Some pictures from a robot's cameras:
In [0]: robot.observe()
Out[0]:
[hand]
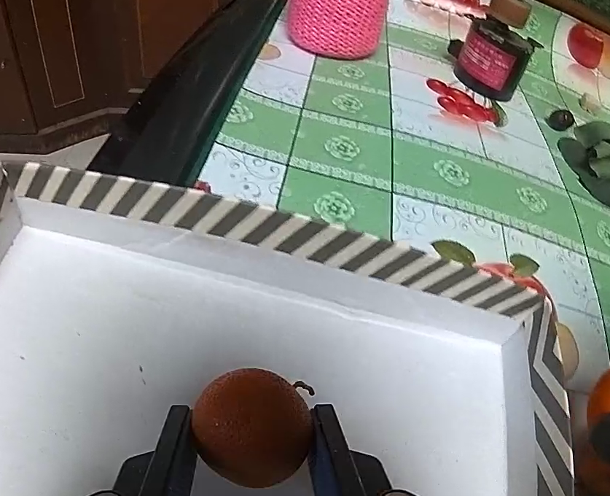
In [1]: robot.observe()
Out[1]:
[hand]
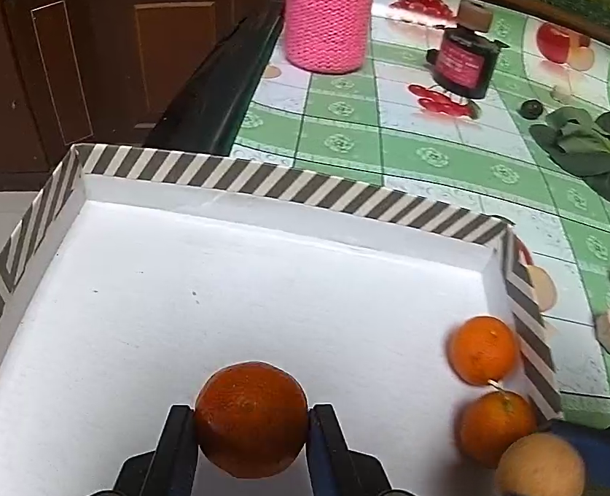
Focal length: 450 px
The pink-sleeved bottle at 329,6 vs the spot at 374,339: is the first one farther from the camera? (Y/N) Y.
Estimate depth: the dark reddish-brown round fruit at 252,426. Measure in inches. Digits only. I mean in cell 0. 3.9
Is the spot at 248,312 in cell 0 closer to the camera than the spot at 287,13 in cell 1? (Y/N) Y.
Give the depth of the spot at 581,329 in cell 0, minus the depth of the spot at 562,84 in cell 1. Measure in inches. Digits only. -10.6
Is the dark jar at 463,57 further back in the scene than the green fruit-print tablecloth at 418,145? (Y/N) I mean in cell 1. Y.
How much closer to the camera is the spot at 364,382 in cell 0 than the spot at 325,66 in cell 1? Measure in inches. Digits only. 8.8
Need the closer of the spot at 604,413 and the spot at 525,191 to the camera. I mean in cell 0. spot at 604,413
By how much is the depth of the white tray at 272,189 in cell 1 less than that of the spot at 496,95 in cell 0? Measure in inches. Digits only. 5.1
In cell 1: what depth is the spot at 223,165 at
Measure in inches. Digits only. 8.1
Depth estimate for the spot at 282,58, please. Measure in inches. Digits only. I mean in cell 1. 16.0
